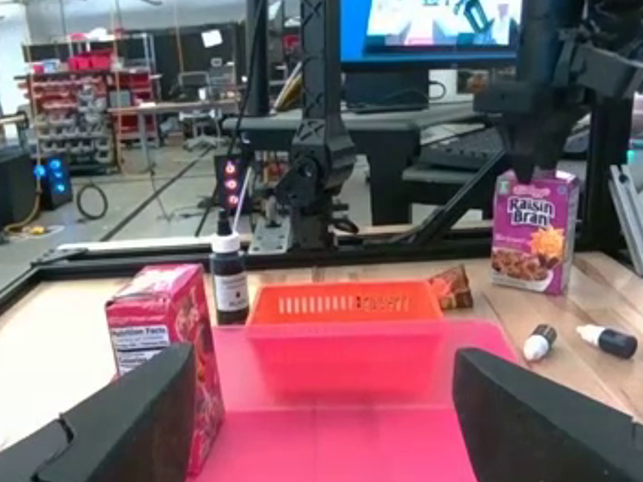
Input: The pink plastic tray at [350, 361] is how far from the camera, in millimetres?
Output: 469mm.
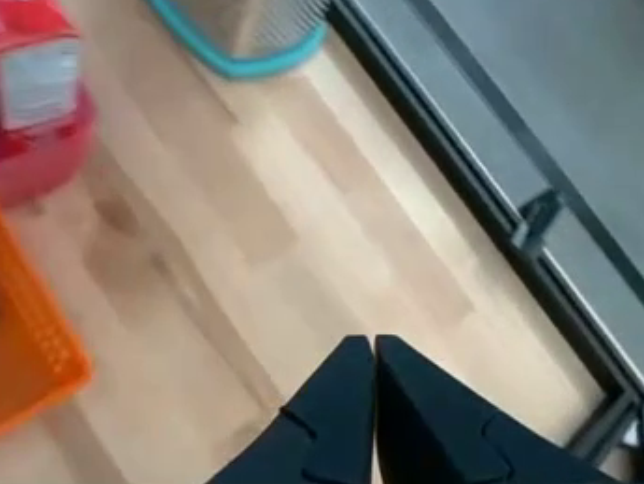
Input: The orange tray at [14, 380] is how far from the camera, in millimetres?
Output: 322mm.
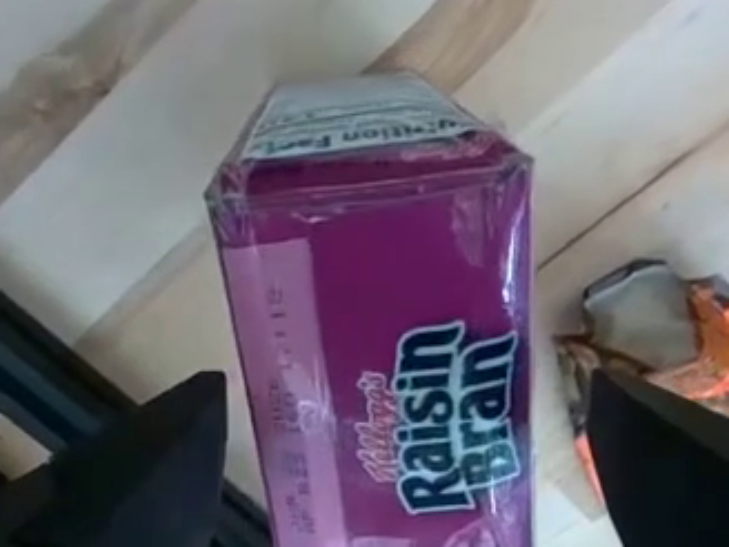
Input: The crumpled orange packet at [690, 368] is how far from the camera, in millimetres?
Output: 203mm.
